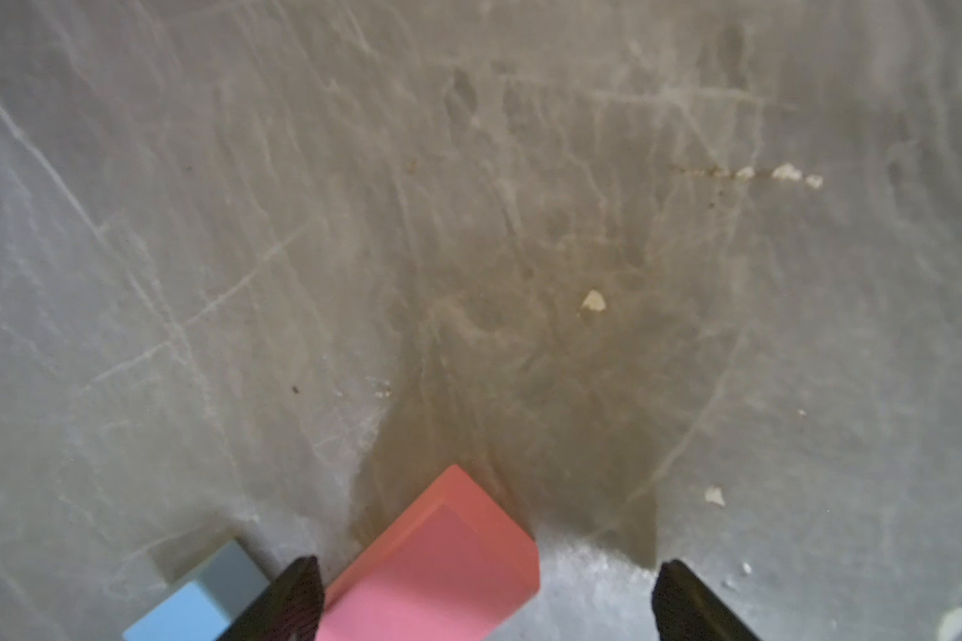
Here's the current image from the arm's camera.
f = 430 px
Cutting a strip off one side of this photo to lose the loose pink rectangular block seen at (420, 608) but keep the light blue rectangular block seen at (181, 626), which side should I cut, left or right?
right
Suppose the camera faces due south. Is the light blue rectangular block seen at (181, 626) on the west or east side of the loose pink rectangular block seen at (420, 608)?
east
